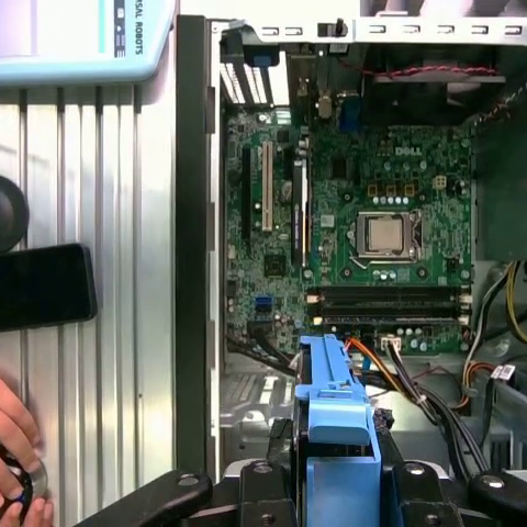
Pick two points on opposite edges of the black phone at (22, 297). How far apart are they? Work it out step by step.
Real size ~ 7.7 cm
Edges: (16, 252), (26, 327)
Size in pixels = sqrt((26 - 16)**2 + (327 - 252)**2) = 76 px
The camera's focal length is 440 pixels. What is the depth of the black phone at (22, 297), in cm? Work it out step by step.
Distance from the camera = focal length * real size / size in pixels = 440 * 7.7 / 76 = 44.6 cm
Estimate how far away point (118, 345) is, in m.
0.449
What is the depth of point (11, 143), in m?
0.448
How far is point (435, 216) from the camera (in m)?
0.432
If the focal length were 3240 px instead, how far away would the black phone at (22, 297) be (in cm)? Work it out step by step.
Distance from the camera = focal length * real size / size in pixels = 3240 * 7.7 / 76 = 328.3 cm
